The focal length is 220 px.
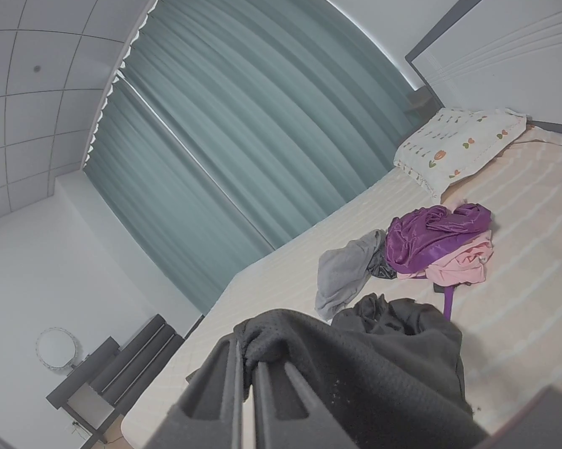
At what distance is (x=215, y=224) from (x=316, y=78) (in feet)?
5.18

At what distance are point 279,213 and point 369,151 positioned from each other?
0.87 m

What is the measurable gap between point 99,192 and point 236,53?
2649 millimetres

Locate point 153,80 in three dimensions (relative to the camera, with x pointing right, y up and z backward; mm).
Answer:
(-1171, 1407, -1624)

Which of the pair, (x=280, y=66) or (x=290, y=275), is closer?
(x=290, y=275)

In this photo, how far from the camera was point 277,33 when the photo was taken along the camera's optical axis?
1300 millimetres

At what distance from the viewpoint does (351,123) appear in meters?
1.48

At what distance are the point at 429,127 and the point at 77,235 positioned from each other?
3.80 meters

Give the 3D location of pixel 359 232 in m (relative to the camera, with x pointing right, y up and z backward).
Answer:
(0.343, -0.034, -0.938)

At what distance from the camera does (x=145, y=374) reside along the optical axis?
1.82m

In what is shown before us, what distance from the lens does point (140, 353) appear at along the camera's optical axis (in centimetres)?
193.0

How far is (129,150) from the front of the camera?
2023 millimetres

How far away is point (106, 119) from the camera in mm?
1922

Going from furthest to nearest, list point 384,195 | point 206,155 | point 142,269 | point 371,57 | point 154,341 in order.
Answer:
1. point 142,269
2. point 154,341
3. point 206,155
4. point 371,57
5. point 384,195

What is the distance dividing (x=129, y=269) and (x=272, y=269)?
7.008 ft

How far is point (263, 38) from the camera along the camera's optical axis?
4.377 feet

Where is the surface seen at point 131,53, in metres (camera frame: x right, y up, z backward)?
(-1.449, 1.792, -1.530)

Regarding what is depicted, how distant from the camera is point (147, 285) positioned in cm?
242.2

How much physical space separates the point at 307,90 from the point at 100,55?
6.669 feet

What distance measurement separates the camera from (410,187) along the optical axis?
2.957ft

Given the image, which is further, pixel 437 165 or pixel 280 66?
pixel 280 66

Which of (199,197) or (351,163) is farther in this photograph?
(199,197)

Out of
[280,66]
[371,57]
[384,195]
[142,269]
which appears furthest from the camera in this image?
[142,269]
